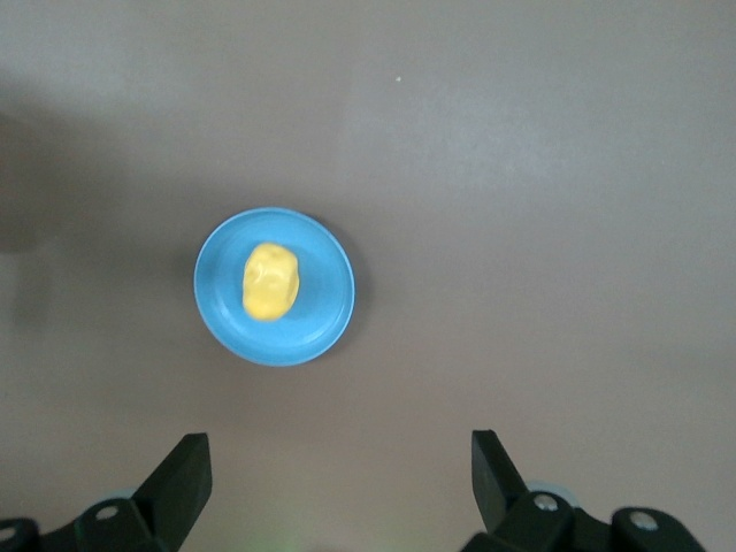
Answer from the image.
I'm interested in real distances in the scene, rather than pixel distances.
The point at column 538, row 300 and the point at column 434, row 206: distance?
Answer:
17.5 cm
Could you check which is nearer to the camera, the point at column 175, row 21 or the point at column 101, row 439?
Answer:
The point at column 175, row 21
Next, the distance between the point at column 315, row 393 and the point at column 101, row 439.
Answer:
32.7 cm
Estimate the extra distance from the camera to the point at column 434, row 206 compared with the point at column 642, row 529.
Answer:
43.7 cm
